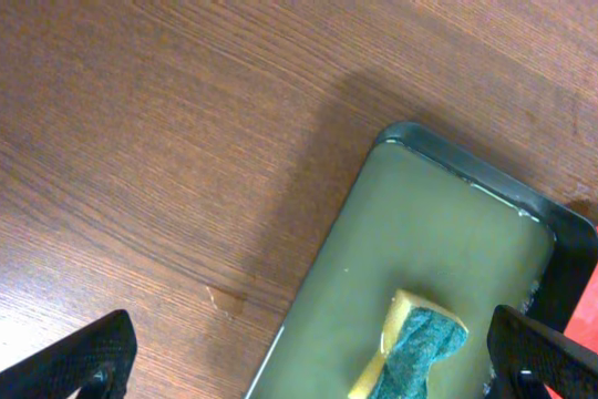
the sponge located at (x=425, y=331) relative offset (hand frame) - Right: 7.9 cm / down: 12.4 cm / forward: 11.8 cm
